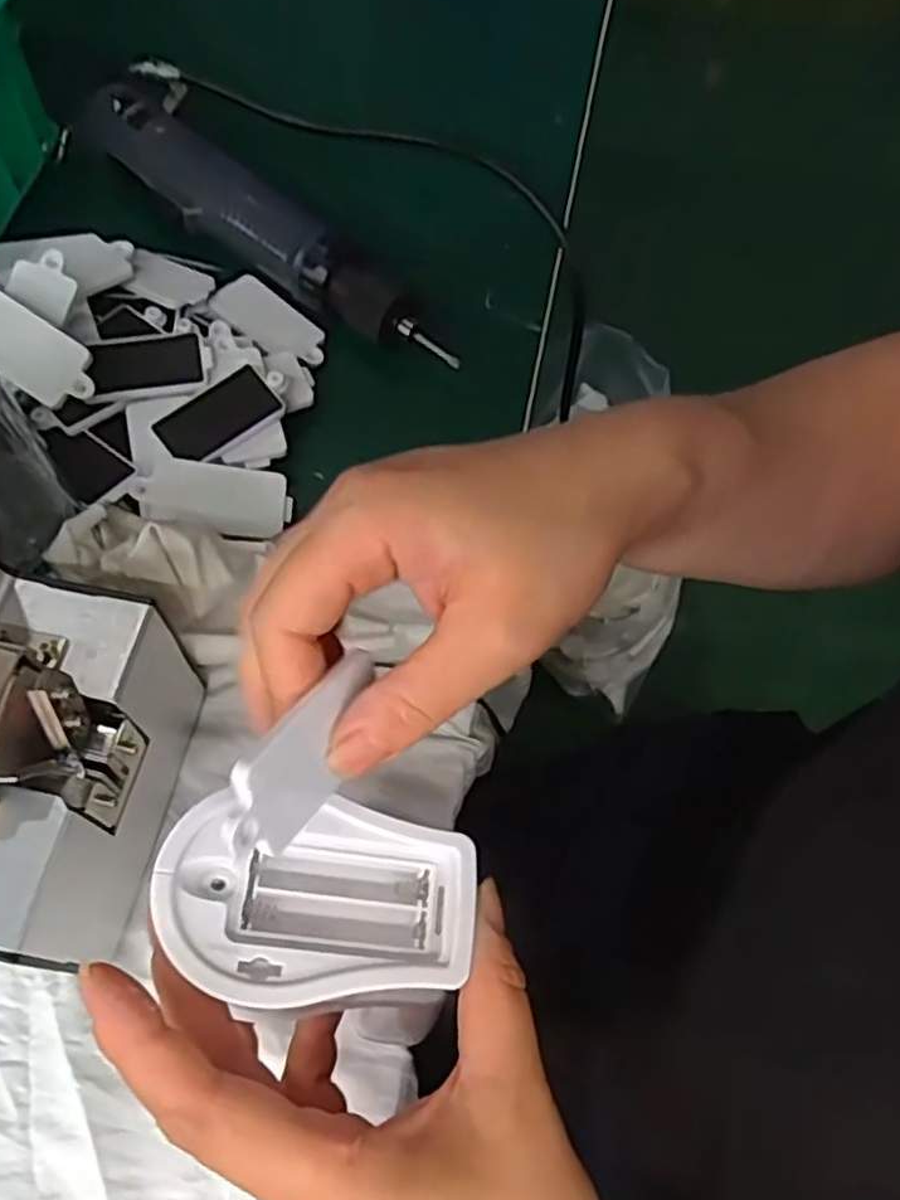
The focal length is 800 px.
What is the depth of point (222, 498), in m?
0.374
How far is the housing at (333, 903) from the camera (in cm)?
23.1
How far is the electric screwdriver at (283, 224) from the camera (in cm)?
42.3
